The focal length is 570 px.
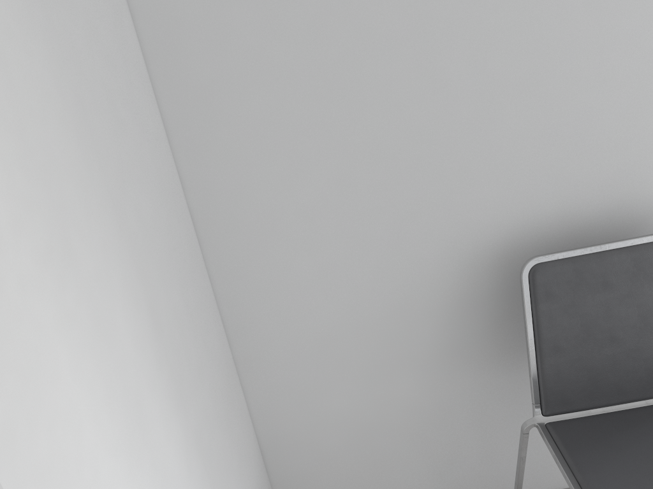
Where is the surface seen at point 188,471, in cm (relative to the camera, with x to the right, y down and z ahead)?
(-23, 39, 96)

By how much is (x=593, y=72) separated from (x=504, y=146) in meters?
0.23

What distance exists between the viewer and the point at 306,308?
4.53 ft

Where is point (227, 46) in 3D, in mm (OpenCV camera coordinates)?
(-203, -400, 1155)

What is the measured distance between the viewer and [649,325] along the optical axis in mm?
1244

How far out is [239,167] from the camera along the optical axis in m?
1.25

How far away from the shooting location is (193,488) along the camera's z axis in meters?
0.97

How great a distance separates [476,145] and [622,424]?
0.68 metres

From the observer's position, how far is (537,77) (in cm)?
120

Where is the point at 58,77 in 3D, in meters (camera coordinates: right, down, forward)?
(-0.36, -0.22, 0.76)

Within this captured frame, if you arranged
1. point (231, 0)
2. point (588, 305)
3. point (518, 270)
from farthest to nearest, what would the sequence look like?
point (518, 270)
point (588, 305)
point (231, 0)

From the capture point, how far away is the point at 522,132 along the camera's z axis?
124cm

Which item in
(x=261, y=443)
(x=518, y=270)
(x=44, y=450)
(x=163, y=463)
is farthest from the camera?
(x=261, y=443)

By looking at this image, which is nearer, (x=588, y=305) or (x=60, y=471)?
(x=60, y=471)

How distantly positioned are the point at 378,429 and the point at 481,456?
31 centimetres

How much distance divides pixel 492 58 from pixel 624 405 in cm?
82

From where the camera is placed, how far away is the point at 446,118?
1.22 meters

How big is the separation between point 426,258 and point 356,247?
17 cm

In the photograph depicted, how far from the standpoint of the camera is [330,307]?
138 centimetres

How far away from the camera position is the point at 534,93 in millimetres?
1211

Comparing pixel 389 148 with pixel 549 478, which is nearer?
pixel 389 148

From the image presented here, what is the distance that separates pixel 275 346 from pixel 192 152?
0.52 m

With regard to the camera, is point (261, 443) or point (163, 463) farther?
point (261, 443)
